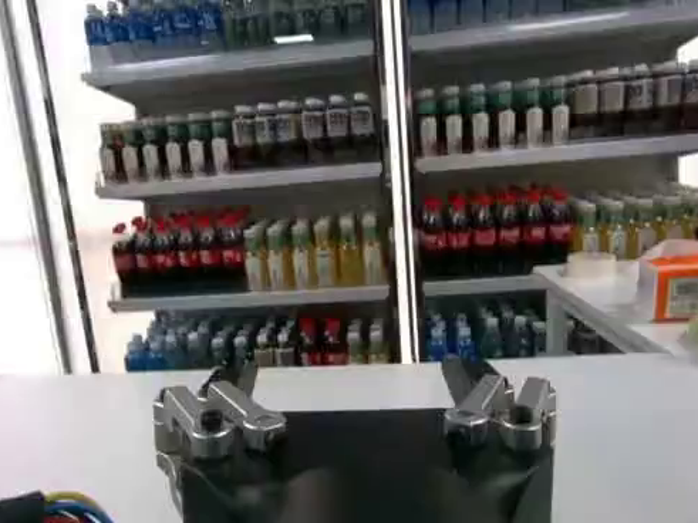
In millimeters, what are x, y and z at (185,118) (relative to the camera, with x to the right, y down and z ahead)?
(-500, -435, 1431)

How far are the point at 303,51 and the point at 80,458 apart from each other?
3.958ft

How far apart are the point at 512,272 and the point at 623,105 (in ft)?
1.781

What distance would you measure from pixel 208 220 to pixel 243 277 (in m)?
0.216

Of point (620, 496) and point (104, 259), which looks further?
point (104, 259)

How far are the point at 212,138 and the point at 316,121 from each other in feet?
1.061

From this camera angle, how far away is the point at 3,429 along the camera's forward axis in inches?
21.50

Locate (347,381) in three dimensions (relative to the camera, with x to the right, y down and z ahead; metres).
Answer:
(-0.002, 0.156, 0.611)

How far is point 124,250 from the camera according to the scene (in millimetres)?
1465

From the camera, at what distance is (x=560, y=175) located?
160.8 cm

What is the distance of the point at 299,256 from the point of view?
1.411 m

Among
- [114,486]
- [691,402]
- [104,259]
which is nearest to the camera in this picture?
[114,486]

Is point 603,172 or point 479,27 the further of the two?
point 603,172

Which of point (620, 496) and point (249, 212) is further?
point (249, 212)

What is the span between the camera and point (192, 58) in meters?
1.366

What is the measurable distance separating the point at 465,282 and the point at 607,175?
2.314 ft

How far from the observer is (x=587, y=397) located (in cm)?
52.9

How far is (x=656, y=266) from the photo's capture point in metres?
0.755

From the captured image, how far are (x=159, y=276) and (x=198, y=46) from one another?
71.5cm

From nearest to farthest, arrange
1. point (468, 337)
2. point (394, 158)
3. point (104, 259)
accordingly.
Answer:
point (394, 158)
point (468, 337)
point (104, 259)

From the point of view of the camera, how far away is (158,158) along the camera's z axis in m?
1.443

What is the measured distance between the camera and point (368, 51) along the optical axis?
136.0cm

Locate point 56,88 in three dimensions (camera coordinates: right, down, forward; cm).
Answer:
(-124.6, -73.3, 197.1)
